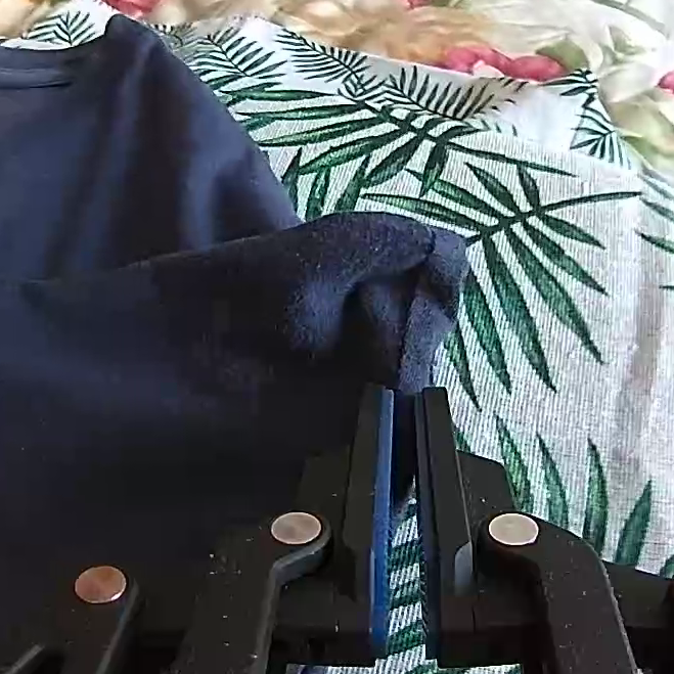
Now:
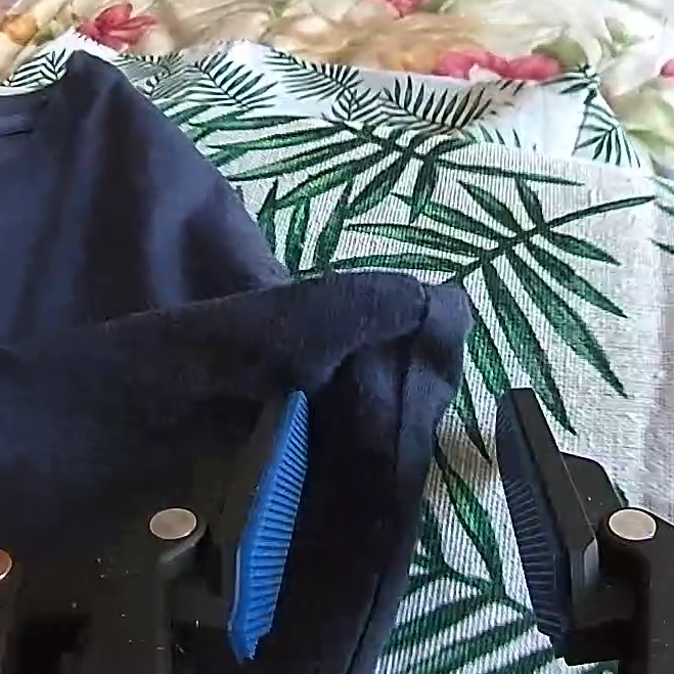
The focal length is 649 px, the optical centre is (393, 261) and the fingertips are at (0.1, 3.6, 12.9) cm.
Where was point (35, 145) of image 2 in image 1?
[70, 99]
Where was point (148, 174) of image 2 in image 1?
[185, 132]
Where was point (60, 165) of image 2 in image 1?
[98, 120]
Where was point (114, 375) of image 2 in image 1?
[143, 312]
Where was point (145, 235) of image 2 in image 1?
[180, 190]
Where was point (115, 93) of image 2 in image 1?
[153, 54]
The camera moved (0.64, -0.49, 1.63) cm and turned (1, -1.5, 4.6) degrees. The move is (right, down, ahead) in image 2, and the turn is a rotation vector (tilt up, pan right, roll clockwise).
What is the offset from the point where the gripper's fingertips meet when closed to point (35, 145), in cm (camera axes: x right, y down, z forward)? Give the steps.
In image 1: (70, 99)
Lens distortion: too large to triangulate
Estimated depth ≈ 19.2 cm
Right of the camera ≈ -12.1 cm
Down from the camera ≈ -3.9 cm
From the fingertips = (right, down, depth) - fingertips = (-12.1, -3.9, 19.2) - (0.1, 3.6, 12.9) = (-12.2, -7.5, 6.3) cm
Between the fingers? no
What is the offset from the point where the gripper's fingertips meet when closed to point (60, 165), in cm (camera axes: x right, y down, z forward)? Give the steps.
In image 1: (98, 120)
Lens distortion: noticeable, but triangulation still works here
With the camera's turn undone = (98, 120) rotated by (-1, 1.5, -4.6) degrees = (109, 156)
Shift in x = 109 - 60 = 49 px
Pixels from centre = 109 - 393 = -284 px
Depth = (focal length × move right - pixels from centre × move ahead) / shift = (649 × 0.64 - (-284) × 1.63) / 49 = (415.36 - (-462.92)) / 49 = 878.28 / 49 = 17.9 cm
Right of the camera ≈ -10.2 cm
Down from the camera ≈ -3.0 cm
From the fingertips = (right, down, depth) - fingertips = (-10.2, -3.0, 17.9) - (0.1, 3.6, 12.9) = (-10.3, -6.6, 5.0) cm
Between the fingers? no
